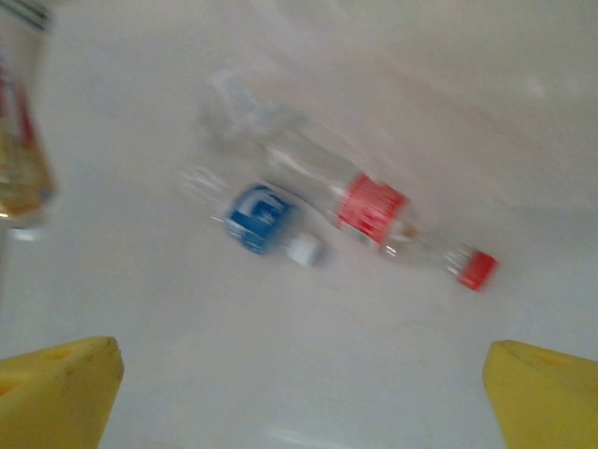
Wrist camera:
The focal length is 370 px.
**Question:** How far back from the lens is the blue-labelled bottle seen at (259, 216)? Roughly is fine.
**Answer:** 14 inches

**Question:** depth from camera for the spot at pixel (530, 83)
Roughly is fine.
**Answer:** 13 inches

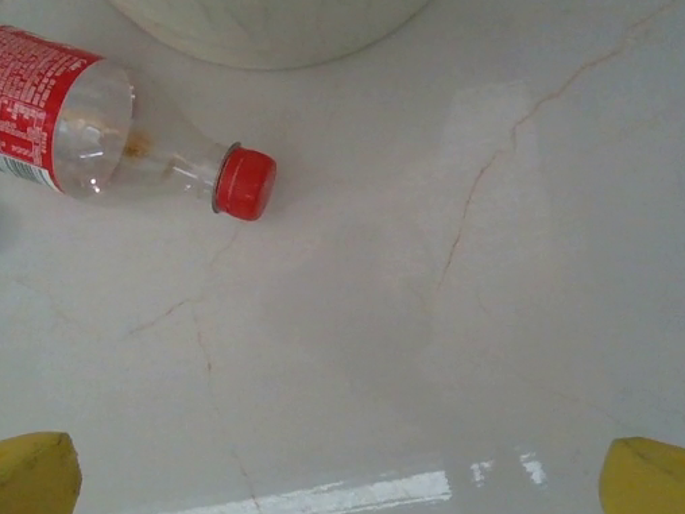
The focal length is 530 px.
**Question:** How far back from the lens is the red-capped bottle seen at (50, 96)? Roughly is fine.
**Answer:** 8 inches

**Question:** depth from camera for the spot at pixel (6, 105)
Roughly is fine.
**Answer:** 8 inches

